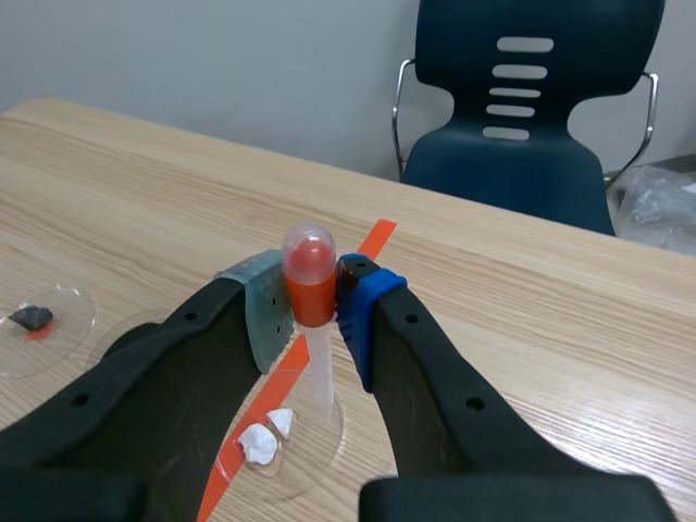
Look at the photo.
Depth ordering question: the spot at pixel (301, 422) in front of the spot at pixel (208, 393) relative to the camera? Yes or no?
No.
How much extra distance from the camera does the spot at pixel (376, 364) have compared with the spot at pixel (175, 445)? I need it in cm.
Around 2.2 centimetres deeper.
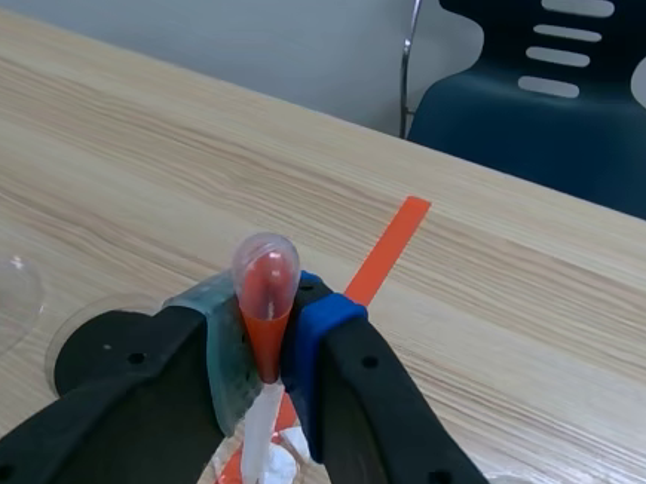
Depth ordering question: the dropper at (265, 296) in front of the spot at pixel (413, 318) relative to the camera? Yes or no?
Yes.
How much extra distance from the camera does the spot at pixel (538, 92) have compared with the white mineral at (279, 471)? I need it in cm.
Around 74.3 centimetres deeper.
